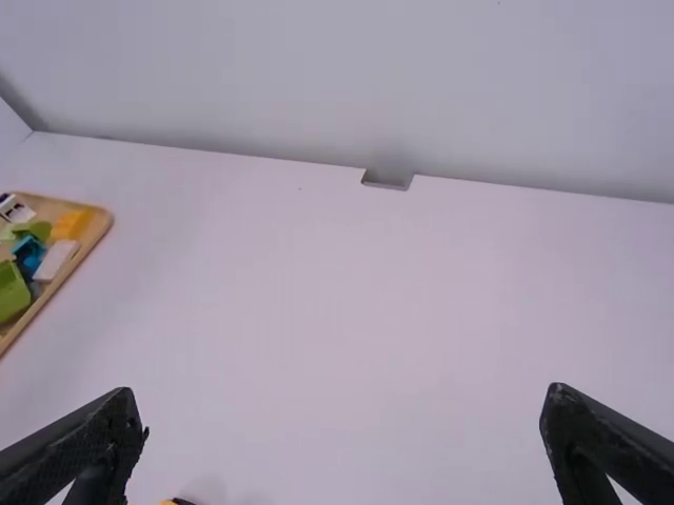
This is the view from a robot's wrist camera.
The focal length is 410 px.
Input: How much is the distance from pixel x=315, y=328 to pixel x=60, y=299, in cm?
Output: 34.8
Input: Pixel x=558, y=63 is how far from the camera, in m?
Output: 0.391
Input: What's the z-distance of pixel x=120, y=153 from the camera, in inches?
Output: 27.9
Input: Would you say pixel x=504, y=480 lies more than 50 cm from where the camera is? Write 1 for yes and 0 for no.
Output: 0
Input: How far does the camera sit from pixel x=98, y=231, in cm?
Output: 58.6
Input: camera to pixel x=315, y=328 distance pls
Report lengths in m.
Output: 0.427
